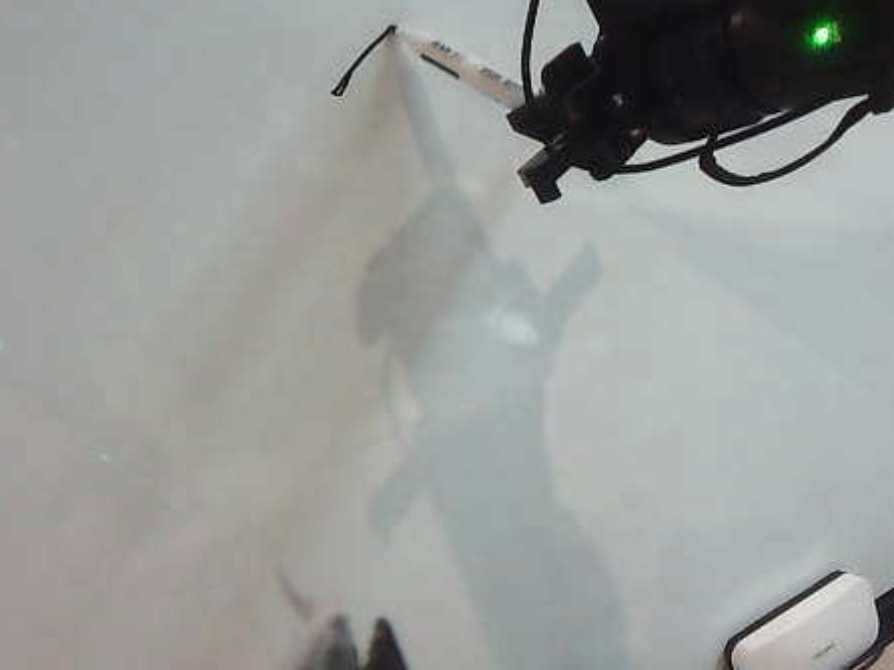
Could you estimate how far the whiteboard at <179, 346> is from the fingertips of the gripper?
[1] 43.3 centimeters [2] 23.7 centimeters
[1] 43.3 centimeters
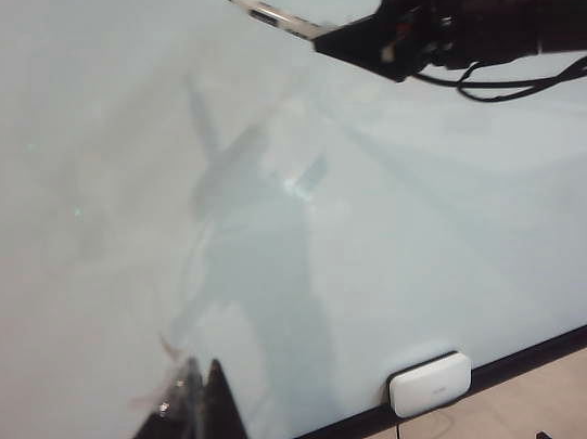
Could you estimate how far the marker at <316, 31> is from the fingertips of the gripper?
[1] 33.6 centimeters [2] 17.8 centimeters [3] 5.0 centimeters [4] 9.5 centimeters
[1] 33.6 centimeters
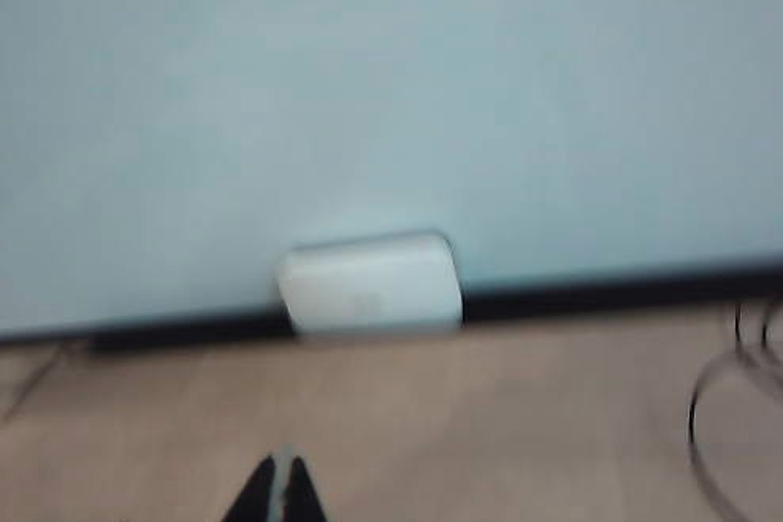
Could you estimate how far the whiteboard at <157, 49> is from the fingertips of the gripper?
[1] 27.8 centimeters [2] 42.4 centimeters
[2] 42.4 centimeters
